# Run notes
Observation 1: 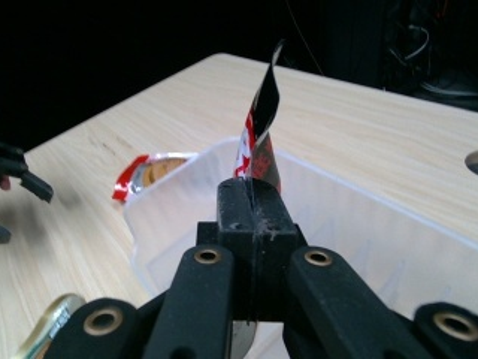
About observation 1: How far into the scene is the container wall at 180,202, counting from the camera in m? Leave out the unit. 0.287
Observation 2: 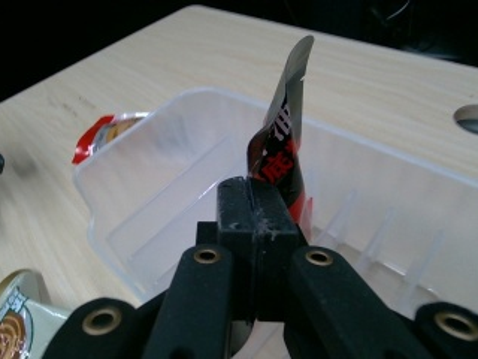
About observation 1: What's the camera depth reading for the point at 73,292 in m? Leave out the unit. 0.307
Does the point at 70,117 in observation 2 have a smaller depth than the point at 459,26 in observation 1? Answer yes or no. yes
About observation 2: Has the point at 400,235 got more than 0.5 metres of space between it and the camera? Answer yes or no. no
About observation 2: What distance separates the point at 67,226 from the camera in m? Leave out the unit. 0.297
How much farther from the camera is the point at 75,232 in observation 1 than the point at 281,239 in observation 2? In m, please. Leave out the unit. 0.293
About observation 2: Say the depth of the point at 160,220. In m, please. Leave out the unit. 0.277
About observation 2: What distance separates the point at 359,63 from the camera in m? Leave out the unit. 0.418
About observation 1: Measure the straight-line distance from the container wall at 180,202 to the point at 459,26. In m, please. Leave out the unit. 1.680
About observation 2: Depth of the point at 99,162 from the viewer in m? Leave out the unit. 0.227
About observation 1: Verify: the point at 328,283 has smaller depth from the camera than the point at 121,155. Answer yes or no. yes
